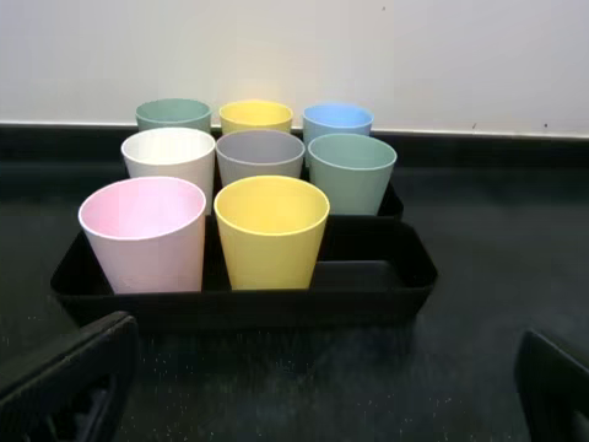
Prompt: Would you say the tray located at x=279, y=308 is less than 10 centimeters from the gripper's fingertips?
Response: no

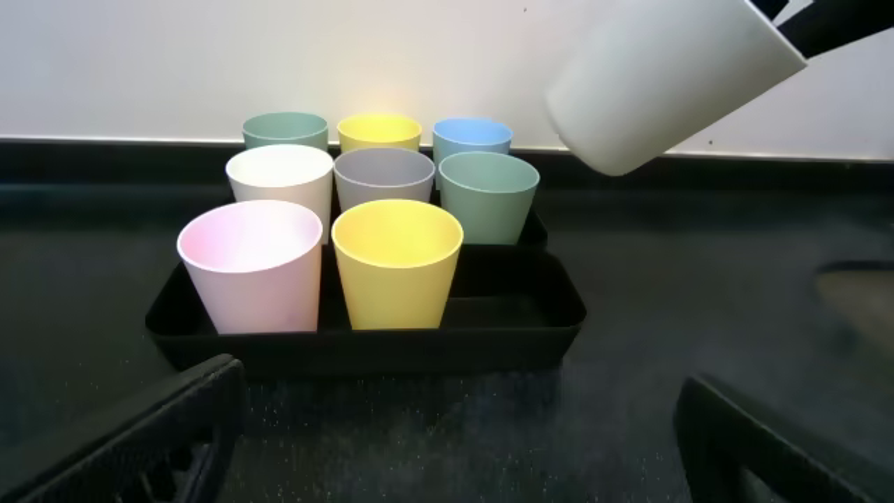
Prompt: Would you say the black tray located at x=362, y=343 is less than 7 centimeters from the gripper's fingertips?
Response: no

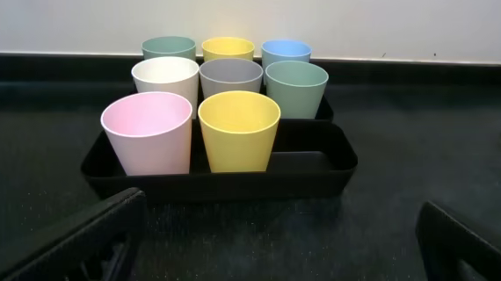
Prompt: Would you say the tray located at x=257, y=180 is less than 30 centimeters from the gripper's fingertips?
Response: yes

